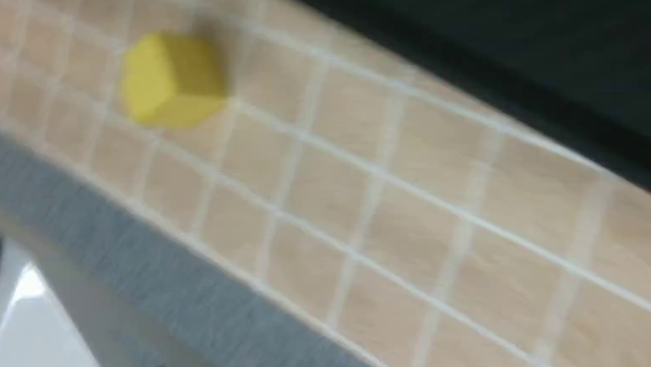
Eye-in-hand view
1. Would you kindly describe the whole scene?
A yellow block rests on a tilted strip of beige tiles with pale grout lines, and the image is blurred. A black area fills the upper right corner, while a grey-blue band runs along the lower left. Something white and shiny is partly visible in the bottom left corner.
2. Which of the yellow cube located at 172,79 and the surface at 539,154 is at the greater distance from the camera?
The yellow cube located at 172,79
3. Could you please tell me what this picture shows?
It is a blurry view of a yellow block on a surface of beige tiles with pale lines between them.
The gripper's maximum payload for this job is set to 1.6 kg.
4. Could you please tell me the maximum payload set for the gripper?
The maximum payload is set to 1.6 kg.
